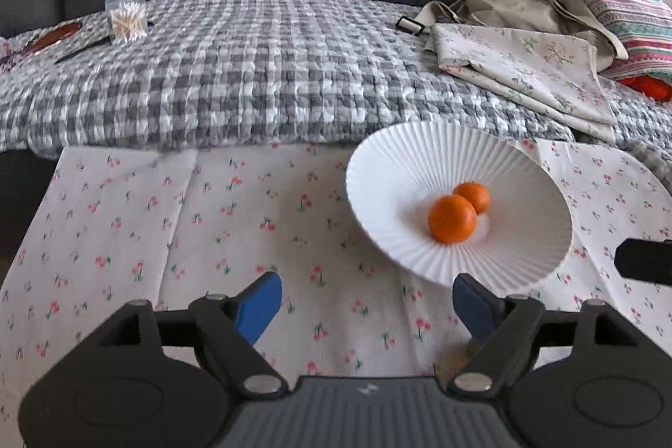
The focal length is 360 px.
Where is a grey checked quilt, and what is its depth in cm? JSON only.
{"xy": [229, 68], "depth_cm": 37.1}
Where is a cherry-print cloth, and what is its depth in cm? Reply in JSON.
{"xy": [162, 228], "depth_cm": 28.1}
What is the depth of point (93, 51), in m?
0.403
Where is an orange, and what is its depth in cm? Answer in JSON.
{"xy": [450, 215], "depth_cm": 28.5}
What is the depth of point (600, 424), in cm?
4.1
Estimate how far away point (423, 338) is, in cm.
24.2
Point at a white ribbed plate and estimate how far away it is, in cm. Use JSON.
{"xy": [405, 165], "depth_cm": 34.8}
